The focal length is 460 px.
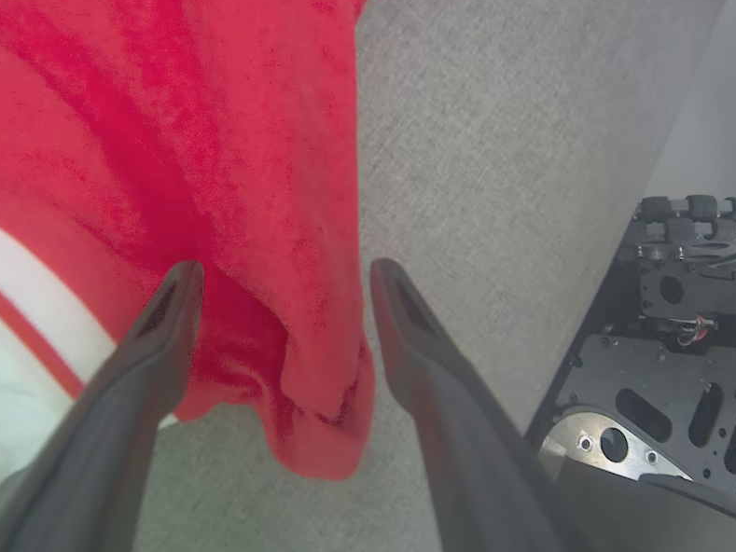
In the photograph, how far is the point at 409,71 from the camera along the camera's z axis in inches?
6.25

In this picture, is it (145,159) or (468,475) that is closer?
(468,475)

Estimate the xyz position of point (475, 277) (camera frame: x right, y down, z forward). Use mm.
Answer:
(36, 0, 163)

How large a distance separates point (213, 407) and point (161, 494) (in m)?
0.03

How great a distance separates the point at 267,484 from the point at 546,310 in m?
0.11

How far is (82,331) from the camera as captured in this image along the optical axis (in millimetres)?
96

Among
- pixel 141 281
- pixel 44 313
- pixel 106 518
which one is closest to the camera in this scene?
pixel 106 518

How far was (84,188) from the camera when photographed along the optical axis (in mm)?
107

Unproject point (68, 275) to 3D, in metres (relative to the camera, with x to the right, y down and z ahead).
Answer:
(-0.070, 0.000, 0.098)

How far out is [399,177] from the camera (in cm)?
15.3

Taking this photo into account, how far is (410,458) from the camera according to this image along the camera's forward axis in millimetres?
150

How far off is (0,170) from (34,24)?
40 millimetres

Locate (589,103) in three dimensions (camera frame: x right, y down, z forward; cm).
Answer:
(8.8, -7.0, 18.8)

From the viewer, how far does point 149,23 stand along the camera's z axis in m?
0.11

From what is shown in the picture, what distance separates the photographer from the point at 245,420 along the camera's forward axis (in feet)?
0.42

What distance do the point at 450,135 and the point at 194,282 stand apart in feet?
0.35

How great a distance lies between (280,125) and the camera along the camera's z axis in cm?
11.0

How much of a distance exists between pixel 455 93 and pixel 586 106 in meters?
0.06

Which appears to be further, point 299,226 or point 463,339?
point 463,339

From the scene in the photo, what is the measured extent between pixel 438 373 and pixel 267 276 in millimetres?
55

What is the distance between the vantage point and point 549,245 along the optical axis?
0.18 m

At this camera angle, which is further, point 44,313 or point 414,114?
point 414,114

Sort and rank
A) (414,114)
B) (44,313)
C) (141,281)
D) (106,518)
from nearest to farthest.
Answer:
(106,518)
(44,313)
(141,281)
(414,114)
